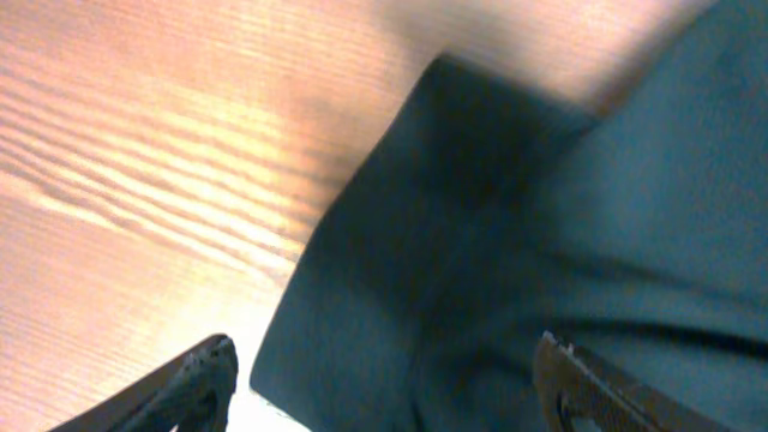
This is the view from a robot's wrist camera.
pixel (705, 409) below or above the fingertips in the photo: below
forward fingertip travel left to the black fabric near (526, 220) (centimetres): 10.0
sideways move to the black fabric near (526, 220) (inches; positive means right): 2.7
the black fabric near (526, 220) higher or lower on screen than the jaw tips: higher
